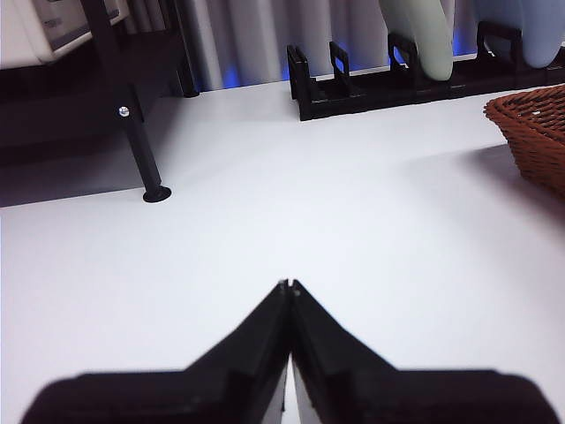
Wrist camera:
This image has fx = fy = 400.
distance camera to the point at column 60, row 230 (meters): 0.384
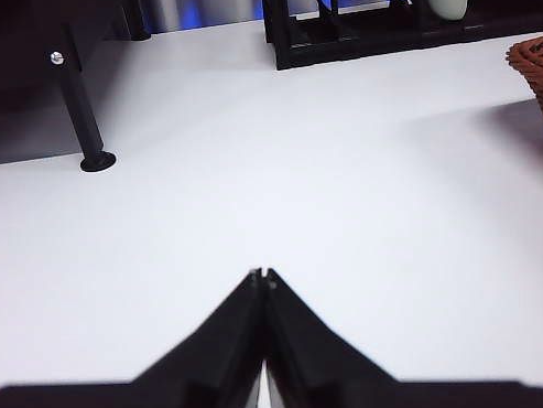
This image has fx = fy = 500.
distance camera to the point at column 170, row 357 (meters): 0.086
